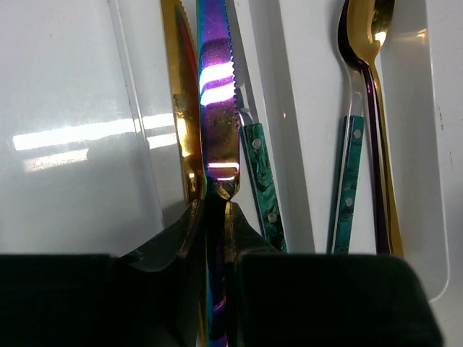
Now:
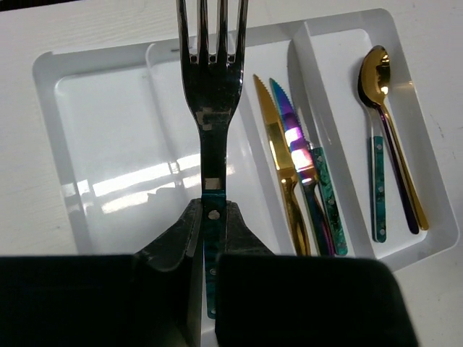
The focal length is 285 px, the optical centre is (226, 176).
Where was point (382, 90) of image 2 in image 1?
[376, 37]
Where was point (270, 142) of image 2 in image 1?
[170, 102]
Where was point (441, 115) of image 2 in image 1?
[446, 97]
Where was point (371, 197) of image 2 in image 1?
[332, 214]
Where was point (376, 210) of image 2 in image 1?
[337, 234]
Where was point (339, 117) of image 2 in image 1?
[301, 76]
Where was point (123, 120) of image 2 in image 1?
out of view
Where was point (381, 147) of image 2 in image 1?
[360, 134]
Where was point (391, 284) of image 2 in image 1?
on the gripper
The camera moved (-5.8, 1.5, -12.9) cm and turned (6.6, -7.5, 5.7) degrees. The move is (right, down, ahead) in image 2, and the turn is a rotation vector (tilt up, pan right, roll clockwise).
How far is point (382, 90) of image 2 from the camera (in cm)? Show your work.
In image 1: (376, 37)
Lens distortion: small
Corrected for the turn = (376, 37) rotated by (-6.6, 7.5, -5.7) degrees = (404, 51)
Shift in y = 51 - 90 = -39 px
Pixels from centre = 51 - 176 = -125 px
Depth = (focal length · move down - pixels from centre · move ahead) / shift = (285 · 1.5 - (-125) · (-12.9)) / (-39) = (427.5 - 1612.5) / (-39) = -1185 / (-39) = 30.4 cm
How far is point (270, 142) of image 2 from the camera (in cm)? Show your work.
In image 1: (170, 102)
Lens distortion: small
Corrected for the turn = (170, 102) rotated by (-6.6, 7.5, -5.7) degrees = (204, 141)
Shift in x = 204 - 270 = -66 px
Pixels from centre = 204 - 226 = -22 px
Depth = (focal length · move right - pixels from centre · move ahead) / shift = (285 · (-5.8) - (-22) · (-12.9)) / (-66) = (-1653 - 283.8) / (-66) = -1936.8 / (-66) = 29.3 cm
